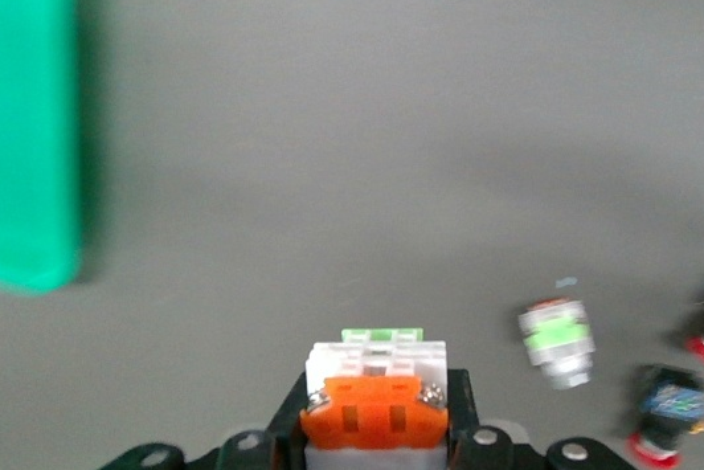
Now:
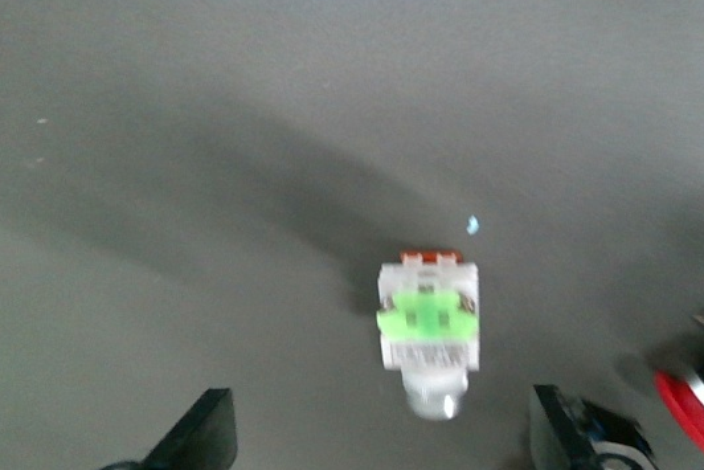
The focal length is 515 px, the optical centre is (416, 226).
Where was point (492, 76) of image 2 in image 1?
[558, 211]
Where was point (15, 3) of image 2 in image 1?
[339, 233]
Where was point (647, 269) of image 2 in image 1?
[665, 281]
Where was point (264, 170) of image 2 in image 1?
[458, 279]
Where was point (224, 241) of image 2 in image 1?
[442, 319]
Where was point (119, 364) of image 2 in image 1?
hidden
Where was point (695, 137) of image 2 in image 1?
[664, 213]
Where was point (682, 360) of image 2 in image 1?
out of view
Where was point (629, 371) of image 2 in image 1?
[677, 339]
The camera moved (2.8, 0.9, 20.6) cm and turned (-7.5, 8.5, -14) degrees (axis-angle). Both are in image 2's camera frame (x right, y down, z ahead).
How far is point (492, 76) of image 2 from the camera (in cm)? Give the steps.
In image 1: (558, 211)
Lens distortion: small
Corrected for the turn = (558, 211) rotated by (7.5, -8.5, 14) degrees = (487, 170)
Shift in y = 170 - 76 = 94 px
Pixels from centre = 170 - 226 = -56 px
Depth = (focal length · move down - pixels from centre · move ahead) / shift = (515 · 0.9 - (-56) · 20.6) / 94 = (463.5 - (-1153.6)) / 94 = 1617.1 / 94 = 17.2 cm
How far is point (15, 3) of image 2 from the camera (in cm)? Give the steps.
In image 1: (339, 233)
Lens distortion: small
Corrected for the turn = (339, 233) rotated by (7.5, -8.5, 14) degrees = (267, 136)
Shift in x = 267 - 15 = 252 px
Pixels from centre = 267 - 416 = -149 px
Depth = (focal length · move right - pixels from centre · move ahead) / shift = (515 · 2.8 - (-149) · 20.6) / 252 = (1442 - (-3069.4)) / 252 = 4511.4 / 252 = 17.9 cm
